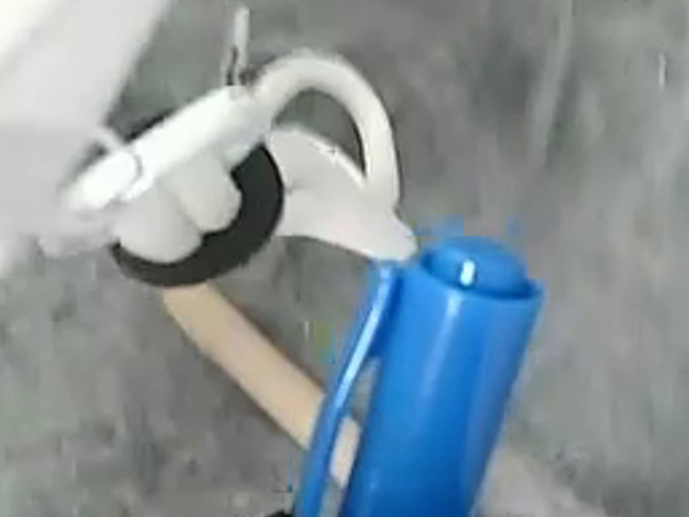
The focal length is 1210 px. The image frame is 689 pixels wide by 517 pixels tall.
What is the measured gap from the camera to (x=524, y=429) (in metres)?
0.244

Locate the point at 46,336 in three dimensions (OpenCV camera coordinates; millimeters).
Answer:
(-62, 17, 259)

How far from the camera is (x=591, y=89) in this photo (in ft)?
0.778

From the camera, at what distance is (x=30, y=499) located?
26.3 cm

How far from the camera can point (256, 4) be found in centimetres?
24.6

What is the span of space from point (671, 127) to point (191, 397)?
4.43 inches

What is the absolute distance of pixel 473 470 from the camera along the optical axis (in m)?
0.115

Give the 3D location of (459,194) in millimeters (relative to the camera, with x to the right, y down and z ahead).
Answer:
(23, -13, 243)

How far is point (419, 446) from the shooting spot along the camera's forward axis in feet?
0.370

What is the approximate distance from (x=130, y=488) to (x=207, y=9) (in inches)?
3.96

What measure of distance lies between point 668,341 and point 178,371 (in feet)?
0.333

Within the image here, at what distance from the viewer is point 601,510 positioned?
24.3cm

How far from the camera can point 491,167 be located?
0.242m

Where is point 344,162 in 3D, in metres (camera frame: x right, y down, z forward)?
(0.000, -0.019, 0.242)

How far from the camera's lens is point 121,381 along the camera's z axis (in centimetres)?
25.7
